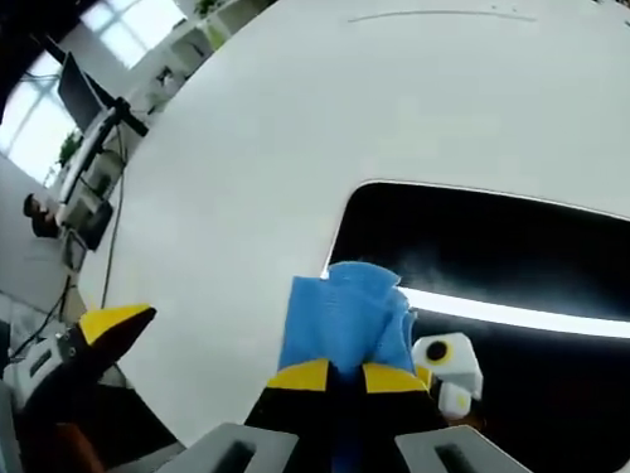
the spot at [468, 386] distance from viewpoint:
3.8 inches
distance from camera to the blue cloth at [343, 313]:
4.2 inches
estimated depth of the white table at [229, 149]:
10.9 inches
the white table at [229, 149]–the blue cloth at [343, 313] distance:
9.4 inches
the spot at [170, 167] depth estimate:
13.3 inches
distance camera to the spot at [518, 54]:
6.7 inches
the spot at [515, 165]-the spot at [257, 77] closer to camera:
The spot at [515, 165]
